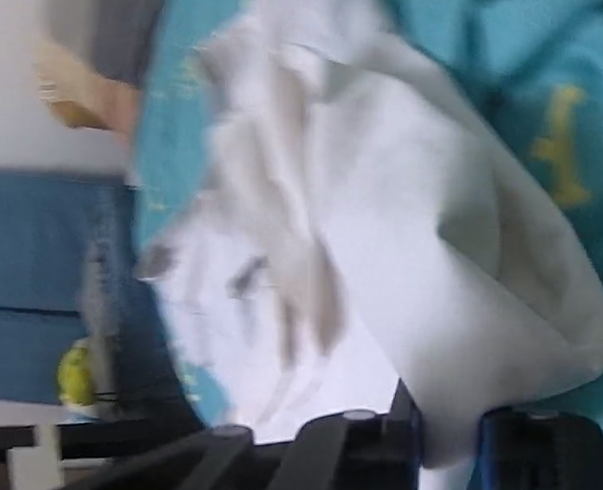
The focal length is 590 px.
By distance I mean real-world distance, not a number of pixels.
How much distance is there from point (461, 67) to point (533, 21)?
0.131 ft

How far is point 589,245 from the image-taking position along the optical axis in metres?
0.174

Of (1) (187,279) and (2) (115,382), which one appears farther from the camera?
(2) (115,382)

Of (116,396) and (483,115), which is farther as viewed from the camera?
(116,396)

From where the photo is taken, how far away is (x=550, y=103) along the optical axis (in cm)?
19.3

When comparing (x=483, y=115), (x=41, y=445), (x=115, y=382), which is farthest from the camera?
(x=115, y=382)

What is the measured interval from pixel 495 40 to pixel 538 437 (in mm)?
170

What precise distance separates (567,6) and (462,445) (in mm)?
156

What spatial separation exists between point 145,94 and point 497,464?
36.64 inches

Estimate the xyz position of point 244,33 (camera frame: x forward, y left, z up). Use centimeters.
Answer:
(42.7, 4.8, 15.7)

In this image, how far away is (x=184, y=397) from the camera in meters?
1.277

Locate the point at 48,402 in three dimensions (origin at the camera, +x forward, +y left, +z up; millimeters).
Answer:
(1636, 789, -460)

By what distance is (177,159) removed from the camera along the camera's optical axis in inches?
27.62

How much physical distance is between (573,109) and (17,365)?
167.0 cm

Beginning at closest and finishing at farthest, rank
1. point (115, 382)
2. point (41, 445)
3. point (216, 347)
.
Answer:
point (216, 347), point (41, 445), point (115, 382)

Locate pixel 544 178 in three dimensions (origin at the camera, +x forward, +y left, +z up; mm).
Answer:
(192, -84, 23)

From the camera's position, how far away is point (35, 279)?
1449 mm

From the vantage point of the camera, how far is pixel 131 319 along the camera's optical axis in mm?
1151

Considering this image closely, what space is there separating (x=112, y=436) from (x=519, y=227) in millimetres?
959

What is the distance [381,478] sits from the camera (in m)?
0.091

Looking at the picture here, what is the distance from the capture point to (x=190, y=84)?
670 mm

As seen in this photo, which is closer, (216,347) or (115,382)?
(216,347)

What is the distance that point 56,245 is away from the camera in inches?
56.50
